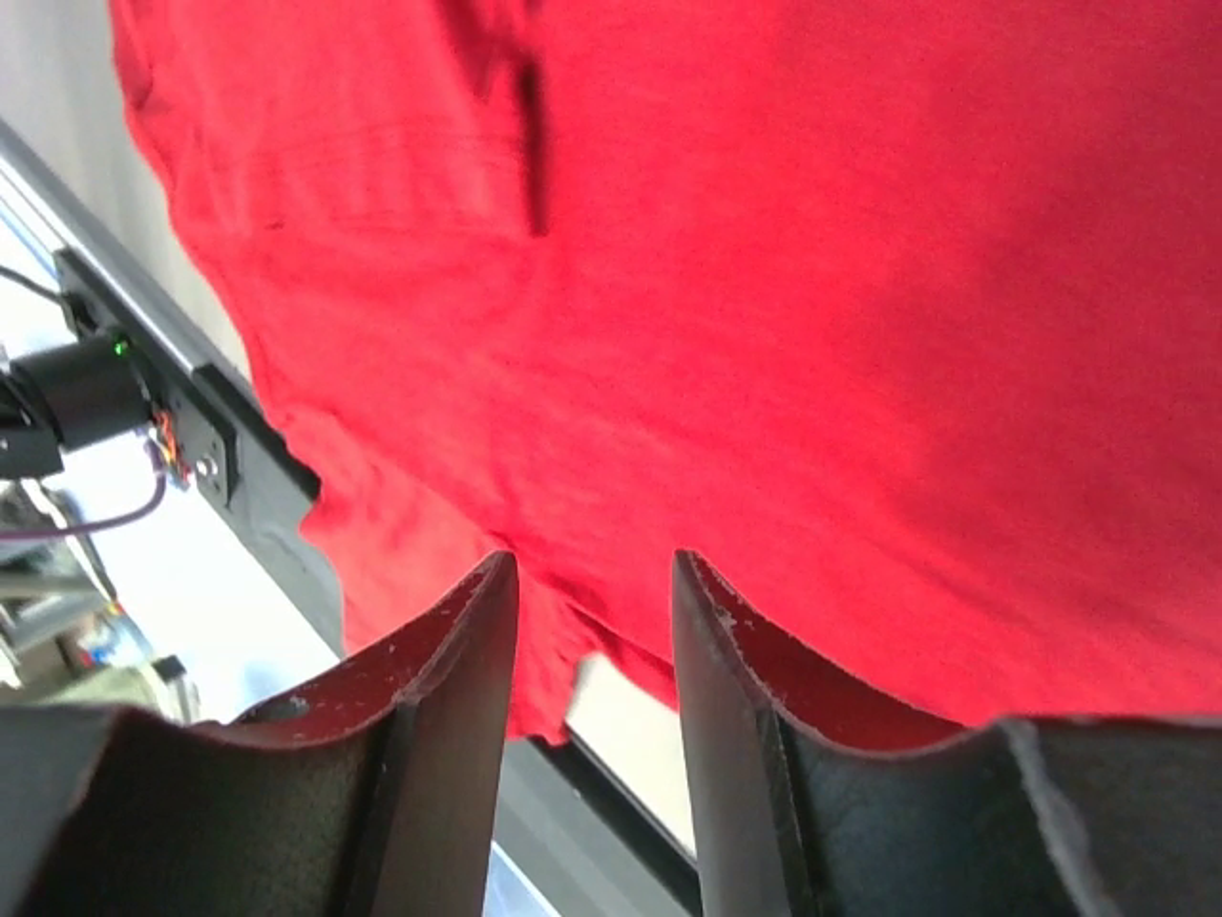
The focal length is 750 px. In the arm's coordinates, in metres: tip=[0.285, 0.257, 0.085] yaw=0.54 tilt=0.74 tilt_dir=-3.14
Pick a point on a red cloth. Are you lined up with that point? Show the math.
Red cloth: at (825, 295)
Going straight down, the gripper lands at: (760, 438)
Gap right in the picture ~ 0.012 m
Gap up in the picture ~ 0.042 m
Picture right, in the arm's axes = (cos(yaw), sin(yaw)) = (cos(0.54), sin(0.54)) = (0.858, 0.514)
Picture up, in the arm's axes = (-sin(yaw), cos(yaw)) = (-0.514, 0.858)
Move = gap right * picture right + gap up * picture up = 0.012 * (0.858, 0.514) + 0.042 * (-0.514, 0.858) = (-0.011, 0.042) m
New position = tip + move = (0.285, 0.257) + (-0.011, 0.042) = (0.274, 0.299) m
Length of the move = sqrt((-0.011)**2 + 0.042**2) = 0.043 m
Lined up (within 0.02 m)? 0.043 >= 0.02, so no
